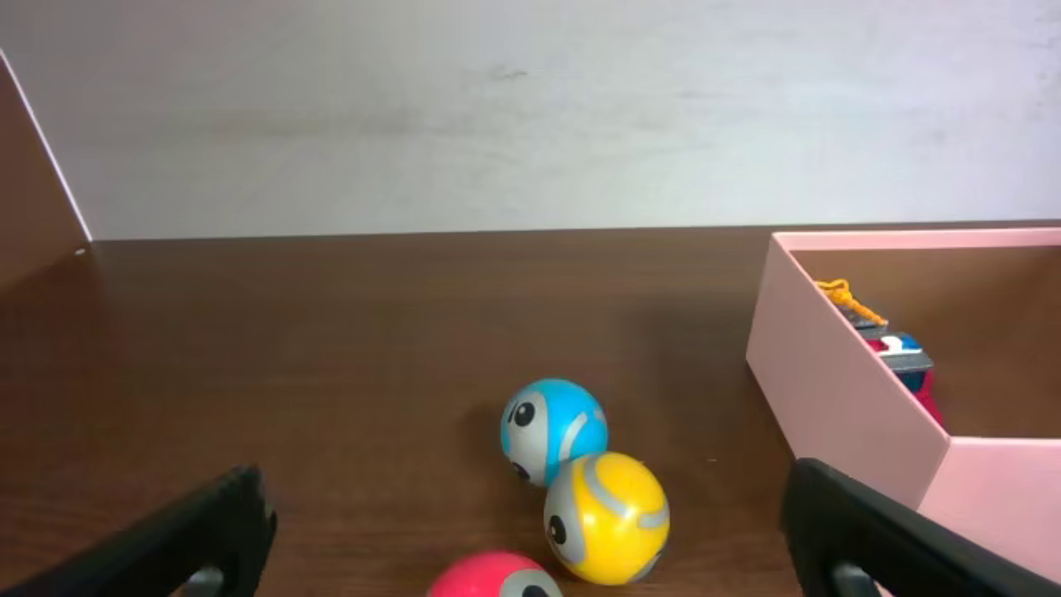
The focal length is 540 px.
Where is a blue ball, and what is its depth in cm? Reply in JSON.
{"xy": [554, 425], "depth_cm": 27.7}
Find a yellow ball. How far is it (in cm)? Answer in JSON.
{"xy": [605, 503], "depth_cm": 23.2}
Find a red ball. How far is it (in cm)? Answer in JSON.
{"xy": [491, 572], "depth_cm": 20.3}
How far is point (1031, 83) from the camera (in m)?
0.546
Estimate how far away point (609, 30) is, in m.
0.528
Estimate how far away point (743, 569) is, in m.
0.259
